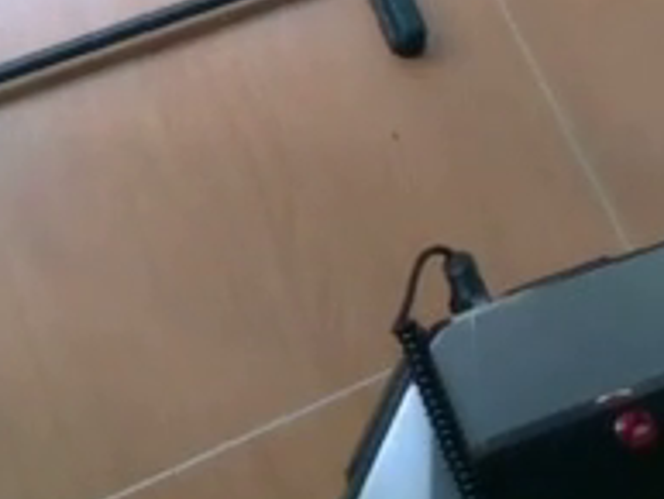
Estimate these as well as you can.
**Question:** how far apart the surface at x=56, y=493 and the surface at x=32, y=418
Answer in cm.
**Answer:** Around 7.7 cm.

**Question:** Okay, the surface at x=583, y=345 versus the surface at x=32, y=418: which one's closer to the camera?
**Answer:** The surface at x=583, y=345 is the nearer one.

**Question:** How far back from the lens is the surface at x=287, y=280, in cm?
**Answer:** The depth is 116.1 cm.

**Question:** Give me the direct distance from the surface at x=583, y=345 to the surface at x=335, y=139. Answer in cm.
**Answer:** I get 39.8 cm.

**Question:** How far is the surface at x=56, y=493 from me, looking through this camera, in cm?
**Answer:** 110.2 cm or so.

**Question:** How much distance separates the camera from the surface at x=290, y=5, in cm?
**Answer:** Estimated at 121.3 cm.

